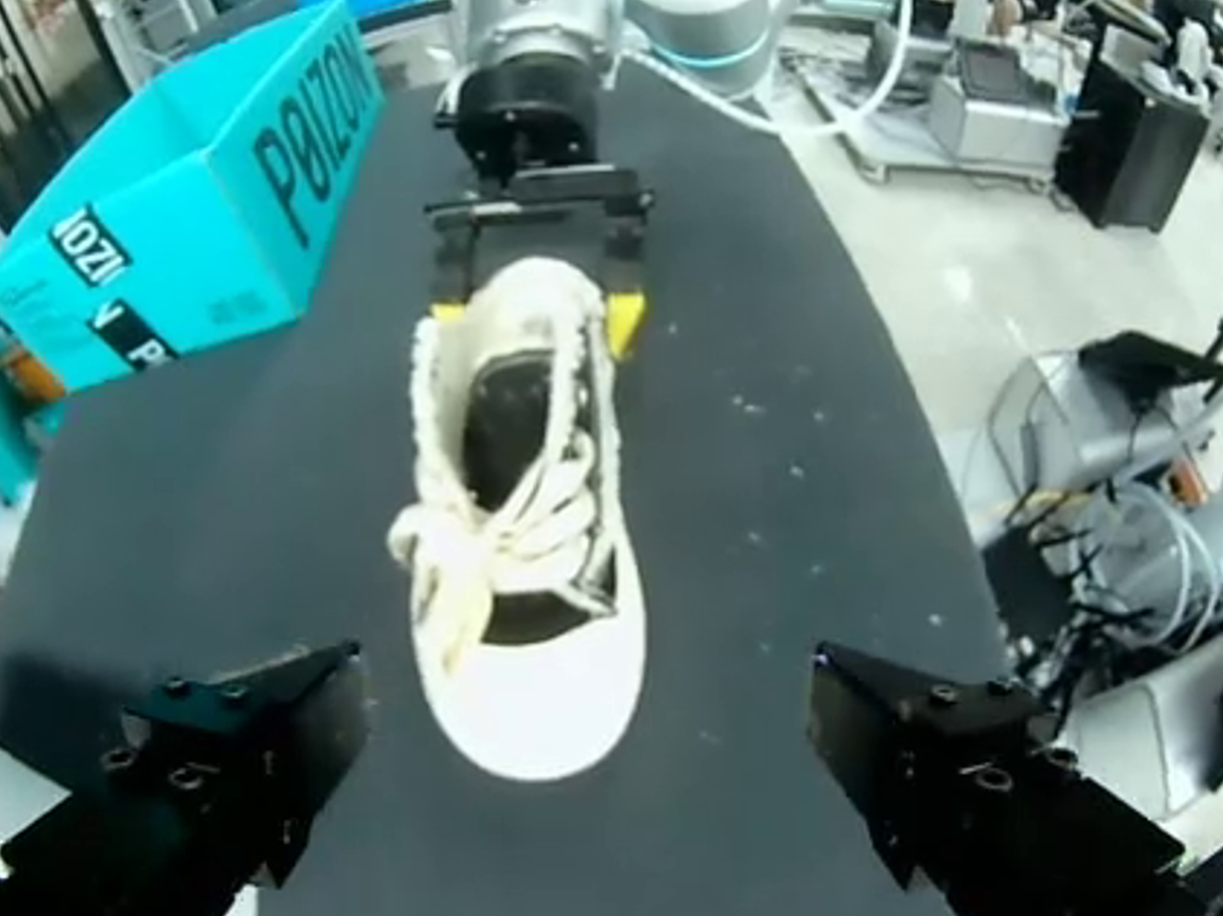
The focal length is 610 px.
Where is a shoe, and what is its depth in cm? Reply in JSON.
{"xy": [514, 543], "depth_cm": 21.2}
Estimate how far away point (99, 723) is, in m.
0.258
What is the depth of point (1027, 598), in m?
0.802
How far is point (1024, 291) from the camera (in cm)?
132.2
